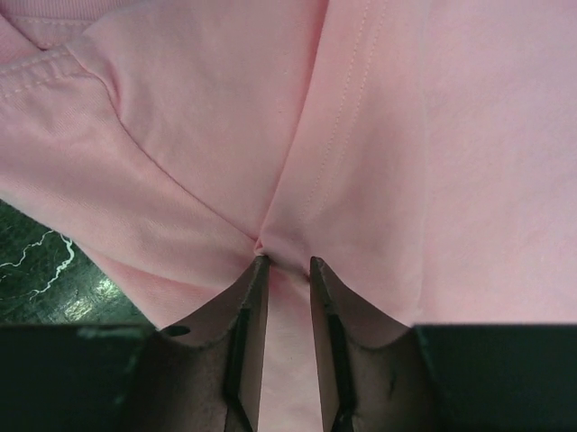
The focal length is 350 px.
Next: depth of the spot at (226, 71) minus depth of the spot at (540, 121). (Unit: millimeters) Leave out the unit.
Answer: -52
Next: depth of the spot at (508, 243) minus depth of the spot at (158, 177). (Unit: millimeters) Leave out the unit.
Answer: 61
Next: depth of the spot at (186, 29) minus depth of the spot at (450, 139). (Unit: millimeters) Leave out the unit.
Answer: -47
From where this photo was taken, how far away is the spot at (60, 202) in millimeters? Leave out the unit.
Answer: 123
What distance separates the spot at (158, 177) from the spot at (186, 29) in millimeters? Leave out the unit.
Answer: 56
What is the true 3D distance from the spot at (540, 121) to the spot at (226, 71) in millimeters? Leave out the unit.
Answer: 168
